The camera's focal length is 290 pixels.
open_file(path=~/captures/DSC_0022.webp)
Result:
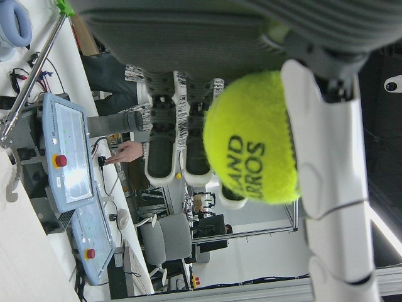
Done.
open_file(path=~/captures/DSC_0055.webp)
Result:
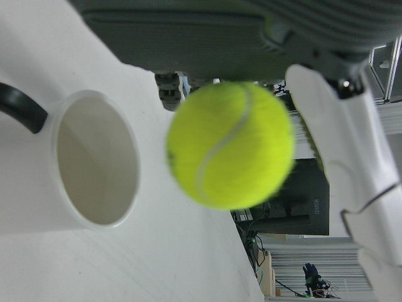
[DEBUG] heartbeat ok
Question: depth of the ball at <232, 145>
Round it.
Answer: 11 cm or so.

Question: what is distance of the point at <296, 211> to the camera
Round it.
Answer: It's about 117 cm away.

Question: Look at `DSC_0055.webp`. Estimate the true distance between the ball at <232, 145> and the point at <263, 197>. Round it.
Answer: They're about 3 cm apart.

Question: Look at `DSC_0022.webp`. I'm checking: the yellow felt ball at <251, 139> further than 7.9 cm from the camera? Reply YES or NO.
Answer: YES.

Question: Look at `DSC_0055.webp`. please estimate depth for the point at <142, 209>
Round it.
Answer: About 42 cm.

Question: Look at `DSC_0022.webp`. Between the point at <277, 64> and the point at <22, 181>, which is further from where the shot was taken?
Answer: The point at <22, 181> lies farther out.

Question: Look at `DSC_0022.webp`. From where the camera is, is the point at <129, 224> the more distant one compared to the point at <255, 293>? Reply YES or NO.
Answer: YES.

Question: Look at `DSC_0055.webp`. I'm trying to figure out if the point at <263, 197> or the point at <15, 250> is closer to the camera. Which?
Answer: Should be the point at <263, 197>.

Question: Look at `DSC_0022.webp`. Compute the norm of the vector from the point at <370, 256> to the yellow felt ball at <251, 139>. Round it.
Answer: Roughly 5 cm.

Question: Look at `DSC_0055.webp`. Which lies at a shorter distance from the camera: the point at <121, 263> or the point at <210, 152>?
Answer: Closer: the point at <210, 152>

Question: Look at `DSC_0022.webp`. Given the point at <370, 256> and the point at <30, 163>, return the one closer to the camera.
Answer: The point at <370, 256>.

